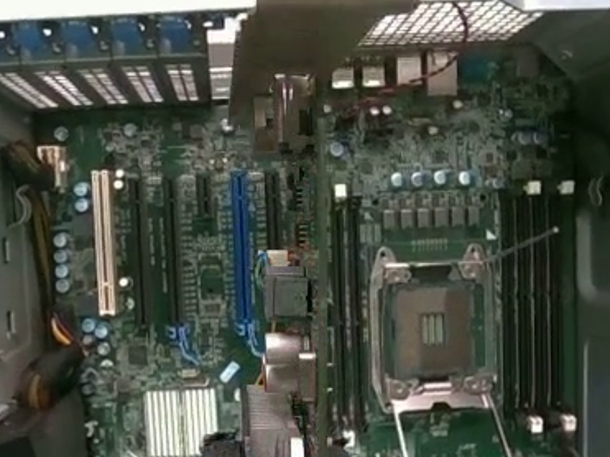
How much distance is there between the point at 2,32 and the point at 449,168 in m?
0.26

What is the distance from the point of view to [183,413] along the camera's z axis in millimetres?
384

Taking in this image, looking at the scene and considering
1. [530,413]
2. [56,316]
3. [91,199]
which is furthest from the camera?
[530,413]

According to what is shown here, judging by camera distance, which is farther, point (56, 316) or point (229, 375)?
point (229, 375)

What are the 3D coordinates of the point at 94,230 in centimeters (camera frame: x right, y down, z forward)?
(-12.6, 0.1, 37.8)

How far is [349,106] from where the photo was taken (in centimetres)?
39.9

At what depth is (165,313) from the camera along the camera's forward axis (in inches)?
15.25

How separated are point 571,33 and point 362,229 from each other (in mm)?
150

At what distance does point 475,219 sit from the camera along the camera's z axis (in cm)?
40.5

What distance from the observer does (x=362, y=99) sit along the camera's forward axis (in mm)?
399

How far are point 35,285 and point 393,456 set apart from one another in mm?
243

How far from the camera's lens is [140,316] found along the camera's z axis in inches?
14.87

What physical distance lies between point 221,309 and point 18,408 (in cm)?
13.1

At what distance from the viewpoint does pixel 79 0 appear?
9.44 inches

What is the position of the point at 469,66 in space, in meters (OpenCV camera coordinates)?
(0.096, -0.095, 0.401)

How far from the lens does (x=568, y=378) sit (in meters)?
0.42

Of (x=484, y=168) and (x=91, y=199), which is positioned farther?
(x=484, y=168)

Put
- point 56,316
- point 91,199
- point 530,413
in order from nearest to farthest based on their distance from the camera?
1. point 56,316
2. point 91,199
3. point 530,413

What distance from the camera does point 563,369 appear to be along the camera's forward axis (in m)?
0.41

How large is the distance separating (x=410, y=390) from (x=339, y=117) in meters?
0.17

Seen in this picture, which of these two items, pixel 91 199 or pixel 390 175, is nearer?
pixel 91 199

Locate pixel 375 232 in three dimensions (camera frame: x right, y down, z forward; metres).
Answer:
(0.042, 0.003, 0.403)

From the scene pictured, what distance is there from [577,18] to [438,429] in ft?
0.80
